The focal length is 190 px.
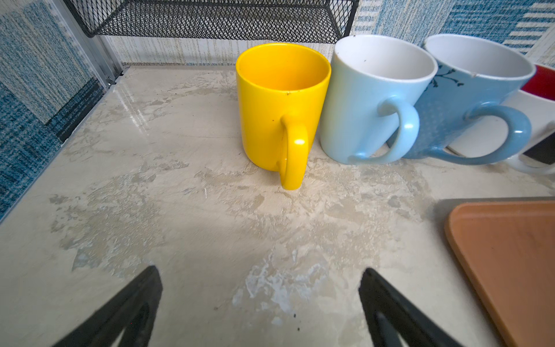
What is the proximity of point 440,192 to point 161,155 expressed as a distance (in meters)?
0.314

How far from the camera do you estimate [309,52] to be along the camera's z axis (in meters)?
0.179

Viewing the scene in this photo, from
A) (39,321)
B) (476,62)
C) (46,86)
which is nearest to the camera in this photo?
(39,321)

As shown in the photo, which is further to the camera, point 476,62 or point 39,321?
point 476,62

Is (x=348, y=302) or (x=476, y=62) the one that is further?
(x=476, y=62)

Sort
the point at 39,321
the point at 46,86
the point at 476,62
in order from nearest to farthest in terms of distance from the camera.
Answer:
1. the point at 39,321
2. the point at 476,62
3. the point at 46,86

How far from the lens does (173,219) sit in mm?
185

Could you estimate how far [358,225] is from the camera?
0.184 meters

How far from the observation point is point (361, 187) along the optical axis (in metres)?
0.208

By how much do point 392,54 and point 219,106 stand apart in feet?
0.718

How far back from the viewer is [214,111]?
11.14 inches

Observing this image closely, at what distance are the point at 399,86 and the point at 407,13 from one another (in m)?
0.331

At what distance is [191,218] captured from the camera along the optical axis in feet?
0.610

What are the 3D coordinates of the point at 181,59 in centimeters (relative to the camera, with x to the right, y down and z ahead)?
(-16.5, -19.7, 37.9)

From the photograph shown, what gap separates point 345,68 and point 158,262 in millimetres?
211

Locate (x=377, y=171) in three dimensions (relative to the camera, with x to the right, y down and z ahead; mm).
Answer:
(127, 4, 222)

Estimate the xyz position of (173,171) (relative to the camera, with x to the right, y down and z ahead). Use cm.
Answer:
(-10.4, 0.4, 21.8)

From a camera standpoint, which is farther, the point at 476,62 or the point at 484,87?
the point at 476,62

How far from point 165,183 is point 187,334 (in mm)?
130

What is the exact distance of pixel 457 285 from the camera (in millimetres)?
155

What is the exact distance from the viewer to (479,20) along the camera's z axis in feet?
1.183

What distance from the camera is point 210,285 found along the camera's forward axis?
0.153 meters

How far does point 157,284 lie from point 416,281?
0.187m
